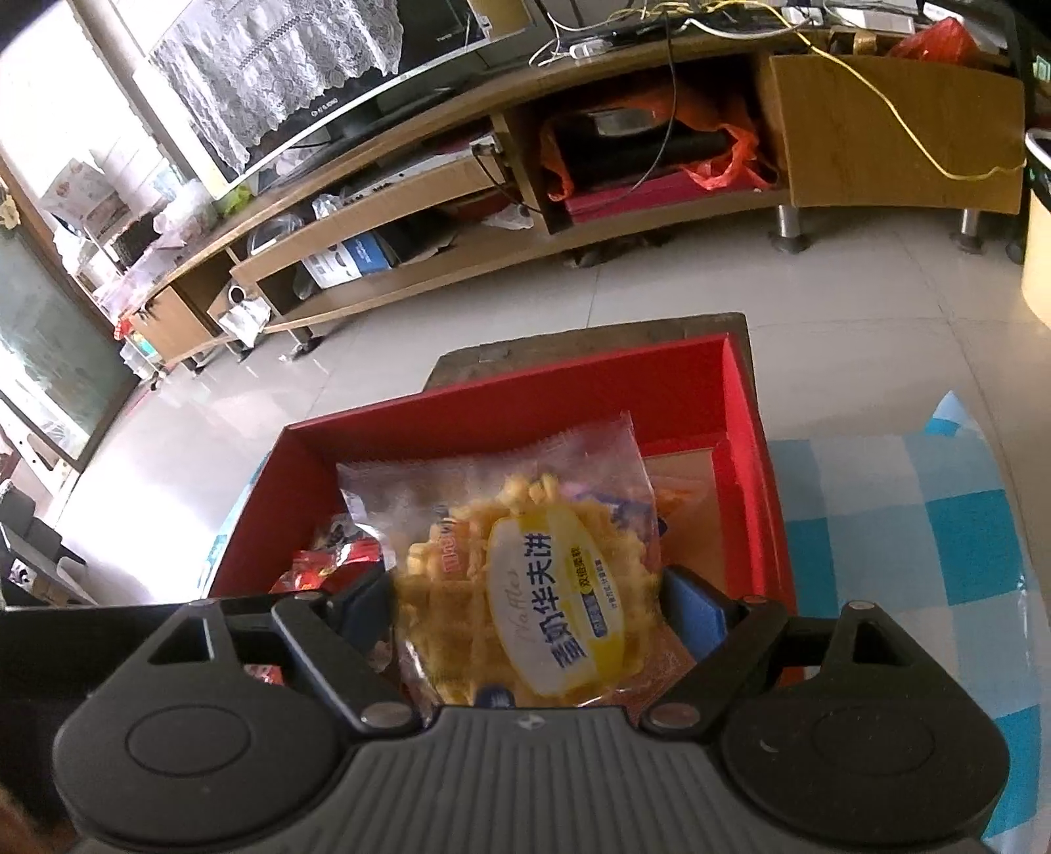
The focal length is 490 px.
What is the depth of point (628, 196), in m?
0.666
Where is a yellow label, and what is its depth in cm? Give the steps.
Location: (526, 579)
Endpoints: (493, 618), (614, 580)
Size in the image = √((614 − 493)² + (618 − 580)²) = 127 px
True size ≈ 3.1 cm
Depth = focal length × true size / size in the image = 490 × 3.1 / 127 = 12.0 cm
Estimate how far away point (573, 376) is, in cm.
23.8
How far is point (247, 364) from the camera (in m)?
1.295
